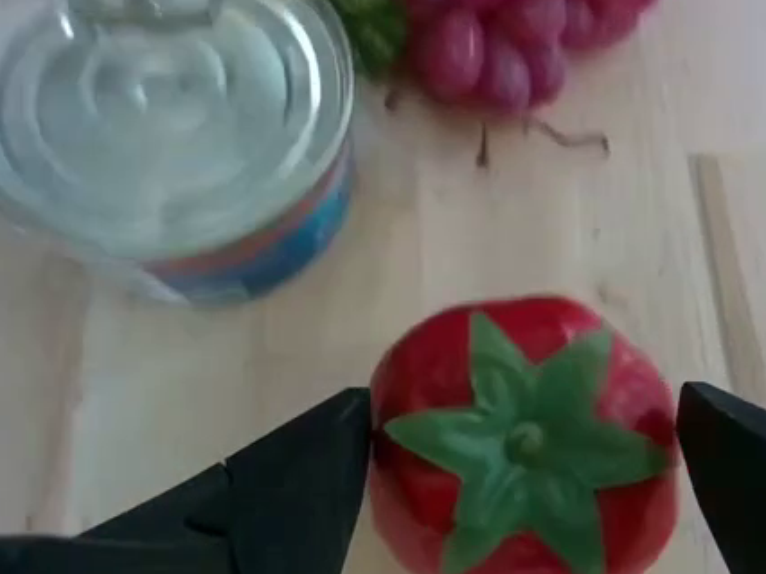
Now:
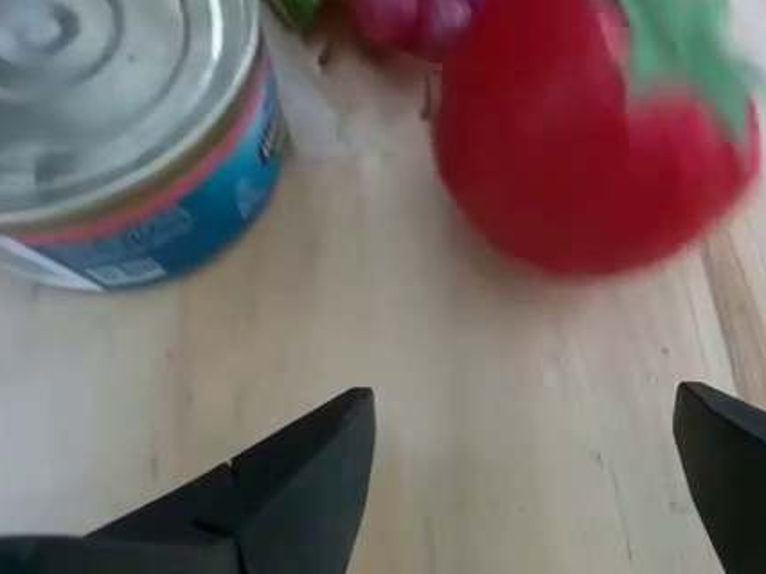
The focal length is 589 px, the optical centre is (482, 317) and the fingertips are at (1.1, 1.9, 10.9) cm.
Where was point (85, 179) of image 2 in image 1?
[201, 225]
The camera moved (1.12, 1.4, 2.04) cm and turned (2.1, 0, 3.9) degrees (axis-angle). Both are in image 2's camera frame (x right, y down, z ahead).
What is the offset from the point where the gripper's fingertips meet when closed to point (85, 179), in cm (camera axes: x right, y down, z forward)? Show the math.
Same point in image 1: (201, 225)
Lens distortion: small
Without the rotation = (201, 225) rotated by (-2.1, 0, -3.9) degrees = (197, 266)
Parallax in x = 197 - 85 = 112 px
Pixels from centre = 197 - 482 = -285 px
Depth = (focal length · move right - pixels from centre · move ahead) / parallax = (589 · 1.12 - (-285) · 2.04) / 112 = (659.68 - (-581.4)) / 112 = 1241.08 / 112 = 11.1 cm
Right of the camera = (x - centre x) · depth / focal length = (85 - 482) · 11.1 / 589 = -7.5 cm
Down from the camera = (y - centre y) · depth / focal length = (179 - 317) · 11.1 / 589 = -2.6 cm
Offset = (right, down, depth) - fingertips = (-7.5, -2.6, 11.1) - (1.1, 1.9, 10.9) = (-8.6, -4.5, 0.2) cm
Would the fingertips close on that exact spot? no
